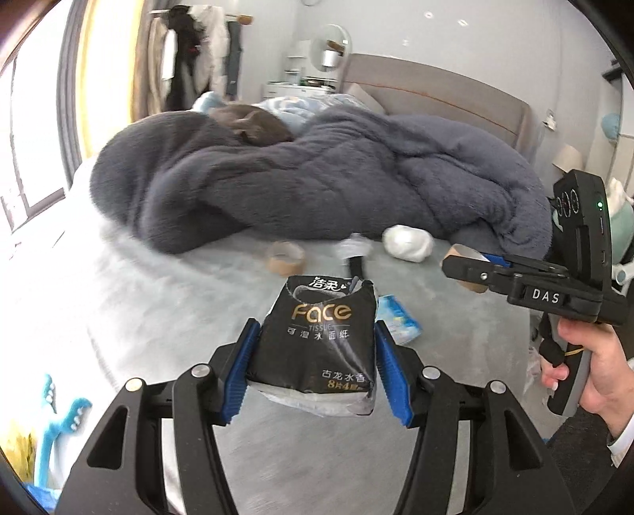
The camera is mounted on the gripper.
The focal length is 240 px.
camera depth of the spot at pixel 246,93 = 184.6 centimeters.
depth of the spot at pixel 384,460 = 12.6 centimeters.
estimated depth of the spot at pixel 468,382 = 18.0 centimeters.
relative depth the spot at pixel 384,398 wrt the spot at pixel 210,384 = 9.7 centimeters.
